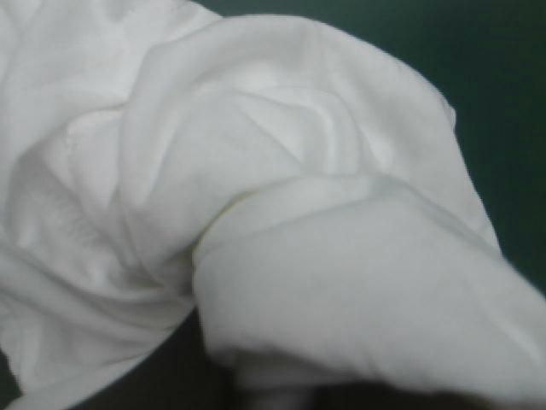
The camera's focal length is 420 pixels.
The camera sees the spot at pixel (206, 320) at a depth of 0.086 m.
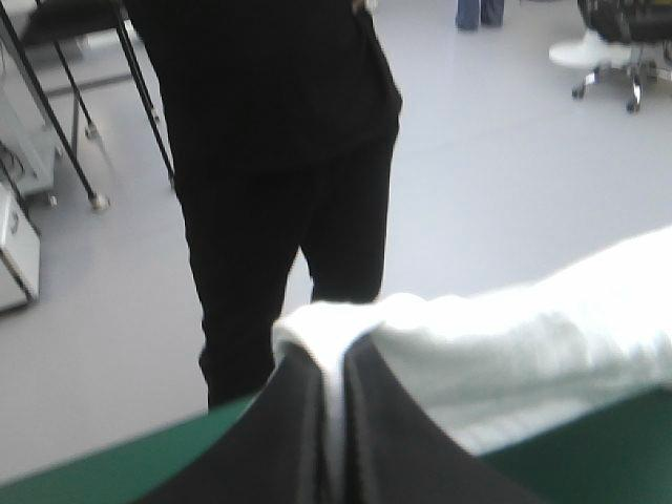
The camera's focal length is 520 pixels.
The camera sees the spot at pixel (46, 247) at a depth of 2.397 m.
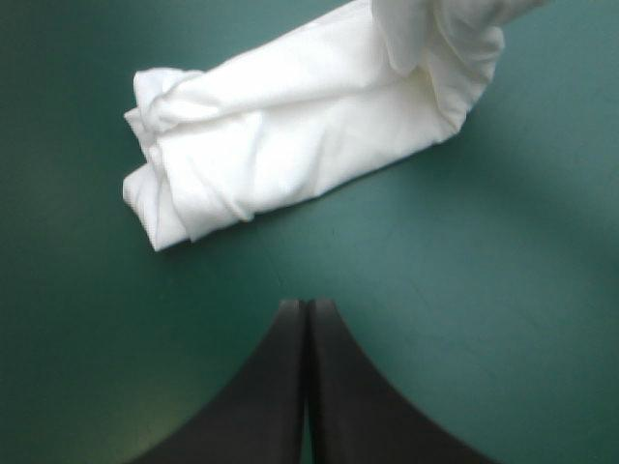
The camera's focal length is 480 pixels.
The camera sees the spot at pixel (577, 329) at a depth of 0.326 m.
